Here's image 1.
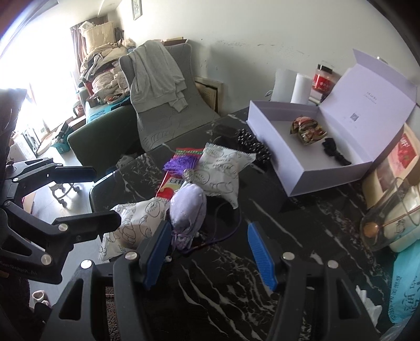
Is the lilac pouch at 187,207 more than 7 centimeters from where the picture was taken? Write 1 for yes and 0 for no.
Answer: 1
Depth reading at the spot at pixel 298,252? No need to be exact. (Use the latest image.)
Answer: About 18 centimeters.
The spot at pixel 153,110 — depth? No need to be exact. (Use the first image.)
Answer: About 80 centimeters.
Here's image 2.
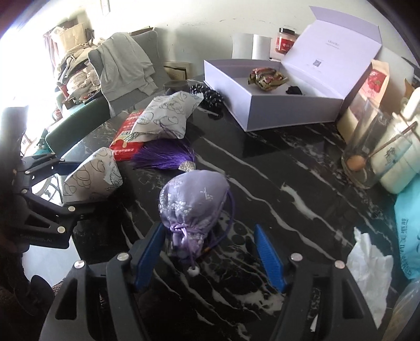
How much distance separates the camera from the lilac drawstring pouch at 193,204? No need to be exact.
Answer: About 11 centimeters.
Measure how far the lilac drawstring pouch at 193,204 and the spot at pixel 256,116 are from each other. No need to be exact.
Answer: About 16 centimeters.
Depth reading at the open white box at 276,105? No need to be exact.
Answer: About 19 centimeters.
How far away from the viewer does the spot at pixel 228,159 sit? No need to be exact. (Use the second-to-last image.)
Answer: About 21 centimeters.
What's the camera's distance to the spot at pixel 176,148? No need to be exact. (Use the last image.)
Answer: About 20 centimeters.
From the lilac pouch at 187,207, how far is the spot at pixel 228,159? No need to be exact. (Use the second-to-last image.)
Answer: About 9 centimeters.
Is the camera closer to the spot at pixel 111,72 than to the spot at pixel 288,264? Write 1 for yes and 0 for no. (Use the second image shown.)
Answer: 0
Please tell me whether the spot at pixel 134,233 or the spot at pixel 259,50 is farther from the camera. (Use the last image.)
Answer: The spot at pixel 259,50.
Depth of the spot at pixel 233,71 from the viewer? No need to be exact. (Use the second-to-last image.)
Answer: About 74 centimeters.
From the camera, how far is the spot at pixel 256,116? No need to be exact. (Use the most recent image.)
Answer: About 20 centimeters.
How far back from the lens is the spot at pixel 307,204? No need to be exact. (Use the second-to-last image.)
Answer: About 22 centimeters.
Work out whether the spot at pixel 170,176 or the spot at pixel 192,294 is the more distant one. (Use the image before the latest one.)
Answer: The spot at pixel 170,176.
